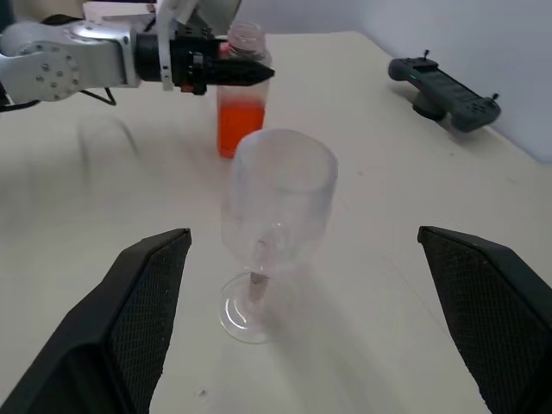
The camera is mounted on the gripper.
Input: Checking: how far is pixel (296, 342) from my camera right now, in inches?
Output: 11.5 inches
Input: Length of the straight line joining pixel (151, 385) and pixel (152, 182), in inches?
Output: 13.9 inches
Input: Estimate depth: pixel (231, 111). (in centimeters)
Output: 39.6 centimeters
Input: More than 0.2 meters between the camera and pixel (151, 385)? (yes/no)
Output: no
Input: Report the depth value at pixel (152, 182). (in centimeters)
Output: 40.0 centimeters
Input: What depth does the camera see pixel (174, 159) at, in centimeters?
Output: 43.4 centimeters
